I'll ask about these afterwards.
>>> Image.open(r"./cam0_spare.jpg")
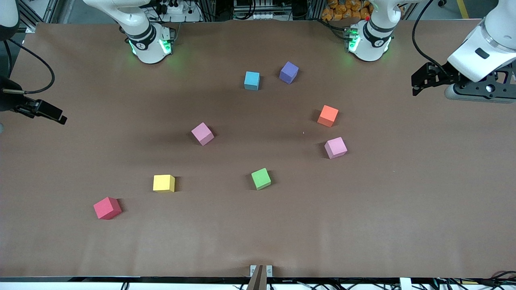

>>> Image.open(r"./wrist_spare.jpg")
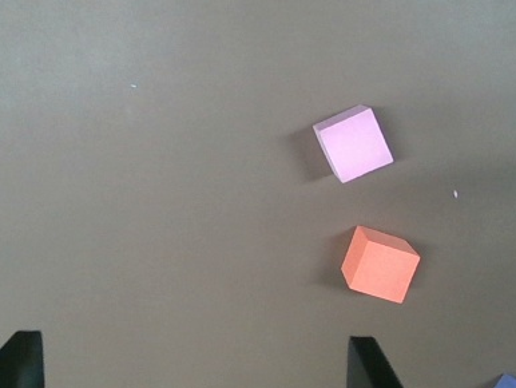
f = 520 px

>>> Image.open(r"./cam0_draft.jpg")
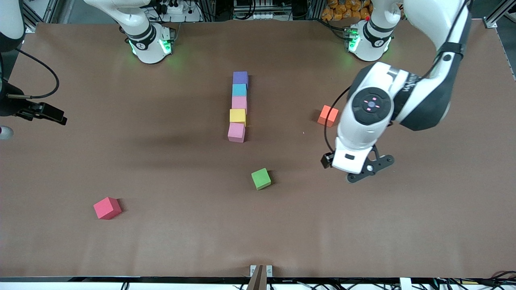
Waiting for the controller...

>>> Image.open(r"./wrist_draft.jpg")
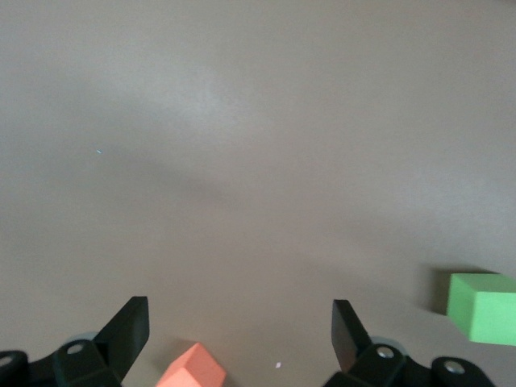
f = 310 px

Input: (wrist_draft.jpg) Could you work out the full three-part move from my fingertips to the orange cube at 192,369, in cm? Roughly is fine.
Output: The move is 8 centimeters left, 19 centimeters down and 24 centimeters forward.
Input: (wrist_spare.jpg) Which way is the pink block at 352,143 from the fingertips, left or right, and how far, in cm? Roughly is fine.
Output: It comes to 14 centimeters right.
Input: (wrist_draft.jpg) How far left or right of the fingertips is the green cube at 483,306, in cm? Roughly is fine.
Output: My estimate is 25 centimeters right.
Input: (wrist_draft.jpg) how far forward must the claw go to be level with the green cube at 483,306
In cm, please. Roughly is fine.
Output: 17 centimeters in the pointing direction.
